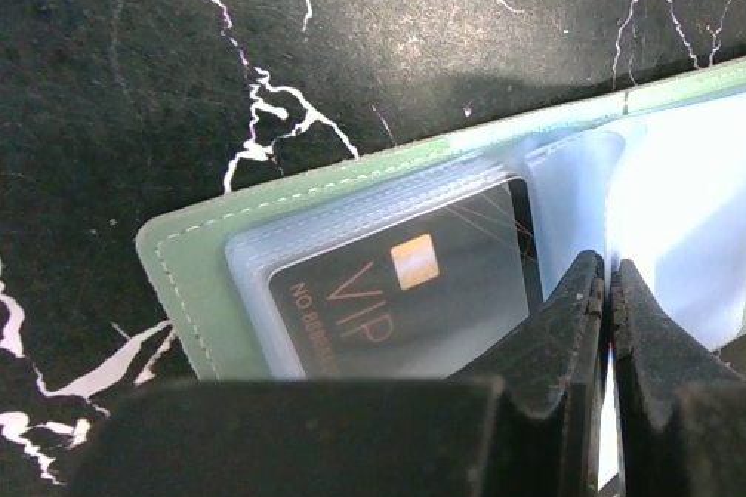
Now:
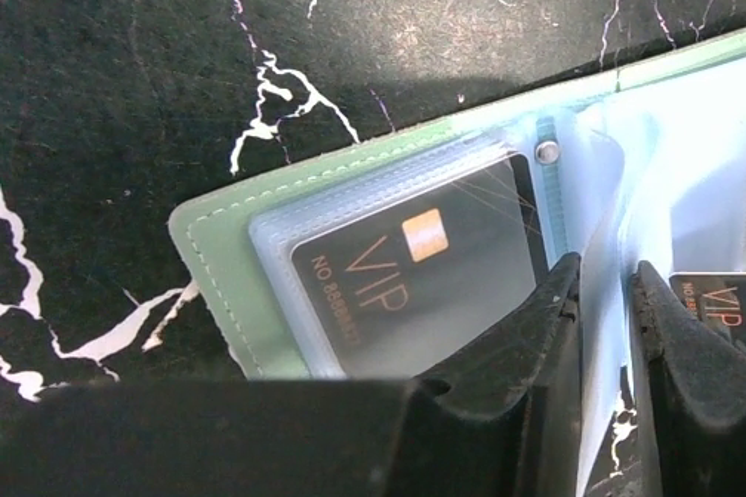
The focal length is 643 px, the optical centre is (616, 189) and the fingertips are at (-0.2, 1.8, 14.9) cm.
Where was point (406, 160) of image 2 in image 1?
[399, 179]
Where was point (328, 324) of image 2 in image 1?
[306, 357]
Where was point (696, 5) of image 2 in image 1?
[713, 7]
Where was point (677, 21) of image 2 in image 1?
[693, 24]
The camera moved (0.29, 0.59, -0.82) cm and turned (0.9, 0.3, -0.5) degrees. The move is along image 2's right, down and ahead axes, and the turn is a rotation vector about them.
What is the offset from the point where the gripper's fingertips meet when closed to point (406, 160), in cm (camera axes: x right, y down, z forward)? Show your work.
Match in image 1: (399, 179)
Lens distortion: small
Without the rotation = (399, 179) rotated by (-0.9, -0.3, 0.5) degrees = (395, 187)
Disparity in y = 187 − 160 = 27 px
Pixels from centre = 187 − 189 = -2 px
Depth = (focal length × move down − pixels from centre × move ahead) / disparity = (643 × 0.59 − (-2) × (-0.82)) / 27 = (379.37 − 1.64) / 27 = 377.73 / 27 = 14.0 cm
Right of the camera = (x − centre x) × depth / focal length = (406 − 616) × 14.0 / 643 = -4.6 cm
Down from the camera = (y − centre y) × depth / focal length = (160 − 189) × 14.0 / 643 = -0.6 cm
From the fingertips = (right, down, depth) − fingertips = (-4.6, -0.6, 14.0) − (-0.2, 1.8, 14.9) = (-4.4, -2.4, -0.9) cm
If I closed now, would that point be between the fingertips? no
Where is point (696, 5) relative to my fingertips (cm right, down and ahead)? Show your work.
Match in image 1: (713, 7)
Lens distortion: small
Without the rotation = (713, 7) rotated by (-0.9, -0.3, 0.5) degrees = (711, 19)
Disparity in x = 711 − 696 = 15 px
Pixels from centre = 711 − 616 = 95 px
Depth = (focal length × move right − pixels from centre × move ahead) / disparity = (643 × 0.29 − 95 × (-0.82)) / 15 = (186.47 − (-77.9)) / 15 = 264.37 / 15 = 17.6 cm
Right of the camera = (x − centre x) × depth / focal length = (696 − 616) × 17.6 / 643 = 2.2 cm
Down from the camera = (y − centre y) × depth / focal length = (5 − 189) × 17.6 / 643 = -5.0 cm
From the fingertips = (right, down, depth) − fingertips = (2.2, -5.0, 17.6) − (-0.2, 1.8, 14.9) = (2.4, -6.8, 2.7) cm
If I closed now, would that point be between the fingertips? no
